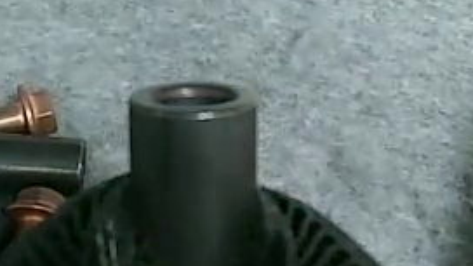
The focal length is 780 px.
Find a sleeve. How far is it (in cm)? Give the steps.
Pixel: (190, 150)
Opposite edges: (136, 217), (263, 211)
Span in the image = √((263 - 136)² + (217 - 211)²) = 127 px
Actual span ≈ 1.9 cm
Depth = focal length × actual span / span in the image = 780 × 1.9 / 127 = 11.7 cm
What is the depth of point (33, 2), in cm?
29.9
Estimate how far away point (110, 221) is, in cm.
11.2
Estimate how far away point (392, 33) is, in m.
0.32
